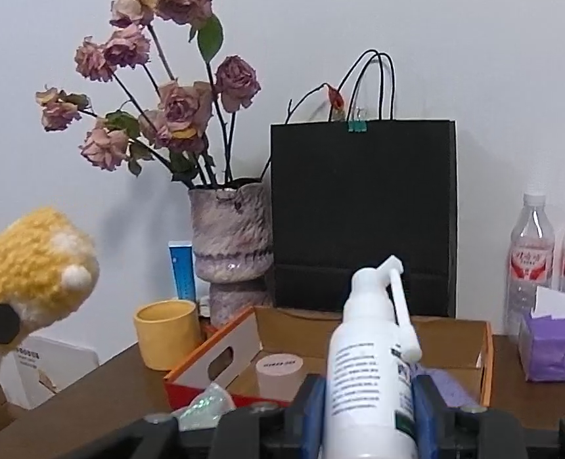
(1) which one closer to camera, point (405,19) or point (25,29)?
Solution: point (405,19)
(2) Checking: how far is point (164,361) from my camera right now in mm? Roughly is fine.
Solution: 670
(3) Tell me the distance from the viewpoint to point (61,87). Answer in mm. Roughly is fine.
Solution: 1013
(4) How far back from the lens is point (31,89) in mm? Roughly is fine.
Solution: 1064
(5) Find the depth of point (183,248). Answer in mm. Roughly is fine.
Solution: 815
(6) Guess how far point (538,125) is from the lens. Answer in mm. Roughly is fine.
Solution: 620
